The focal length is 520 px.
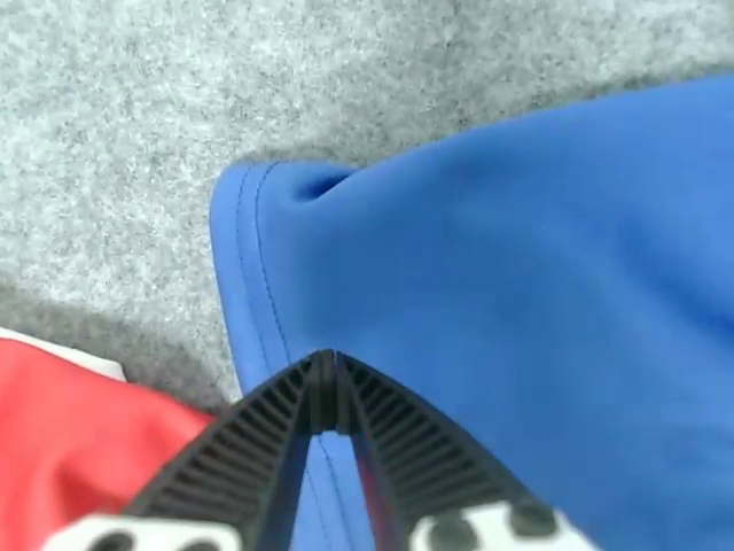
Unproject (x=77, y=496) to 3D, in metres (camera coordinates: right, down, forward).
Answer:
(-0.075, 0.057, 0.135)

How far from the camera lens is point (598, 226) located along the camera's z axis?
0.139 metres

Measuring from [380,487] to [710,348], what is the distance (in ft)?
0.350

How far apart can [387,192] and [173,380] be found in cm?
9.0

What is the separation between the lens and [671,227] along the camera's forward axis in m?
0.144

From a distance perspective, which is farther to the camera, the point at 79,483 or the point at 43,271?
the point at 43,271

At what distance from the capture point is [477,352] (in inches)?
5.79

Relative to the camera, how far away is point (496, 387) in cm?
14.8

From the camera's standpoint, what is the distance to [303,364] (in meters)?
0.120

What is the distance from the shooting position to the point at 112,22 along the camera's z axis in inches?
6.16

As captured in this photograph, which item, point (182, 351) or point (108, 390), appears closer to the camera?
point (108, 390)

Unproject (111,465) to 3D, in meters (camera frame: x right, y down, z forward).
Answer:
(-0.068, 0.051, 0.139)

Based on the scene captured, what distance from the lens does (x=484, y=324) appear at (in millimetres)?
146

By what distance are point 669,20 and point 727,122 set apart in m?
0.035

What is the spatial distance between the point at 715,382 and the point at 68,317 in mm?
189

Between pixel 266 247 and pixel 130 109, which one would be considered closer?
pixel 266 247

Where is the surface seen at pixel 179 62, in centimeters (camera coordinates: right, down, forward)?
(-5.6, -6.4, 15.7)

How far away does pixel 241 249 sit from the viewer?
0.138 meters

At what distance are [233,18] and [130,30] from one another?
3.2 centimetres

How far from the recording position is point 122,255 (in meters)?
0.161

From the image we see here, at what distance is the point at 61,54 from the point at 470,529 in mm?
171
